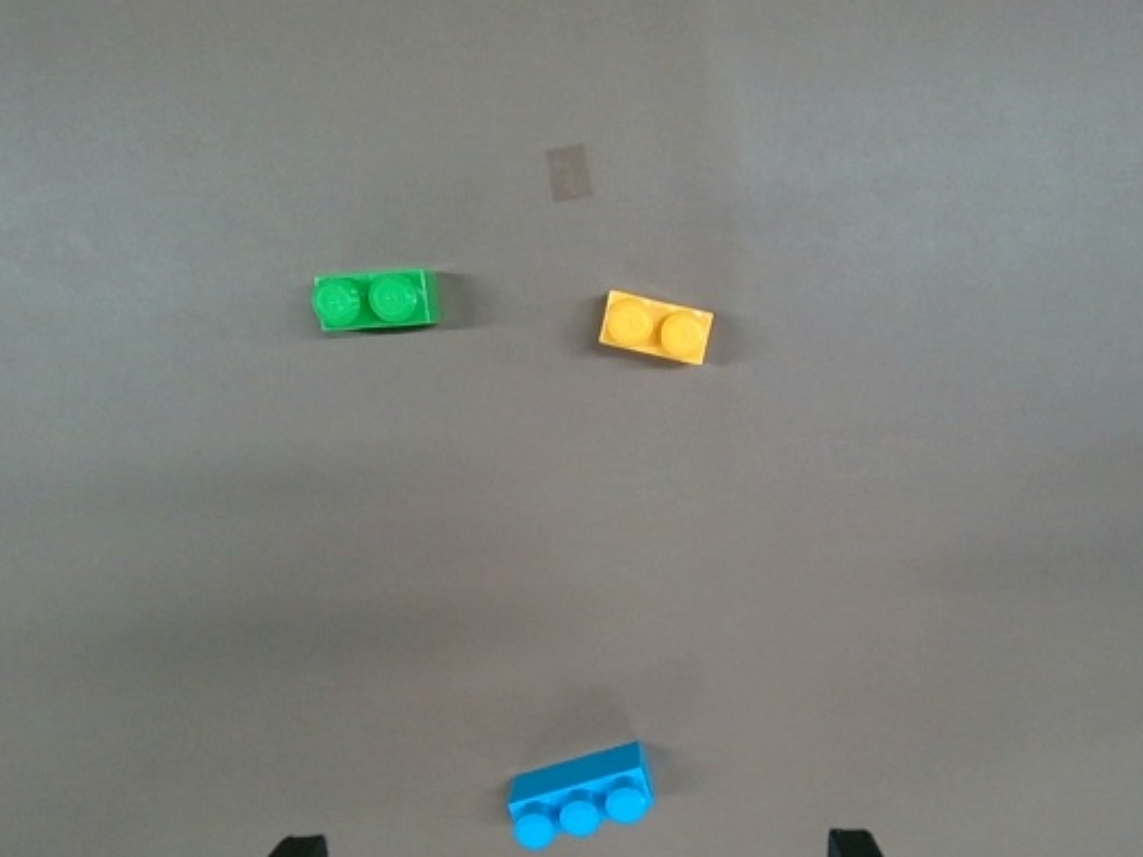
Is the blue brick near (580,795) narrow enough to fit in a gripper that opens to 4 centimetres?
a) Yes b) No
b

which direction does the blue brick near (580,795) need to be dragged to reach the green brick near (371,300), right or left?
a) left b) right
a

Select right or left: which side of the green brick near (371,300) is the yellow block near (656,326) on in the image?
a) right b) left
a

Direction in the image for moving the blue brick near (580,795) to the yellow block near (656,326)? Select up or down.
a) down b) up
b

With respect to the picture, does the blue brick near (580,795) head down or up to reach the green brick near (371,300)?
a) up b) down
a

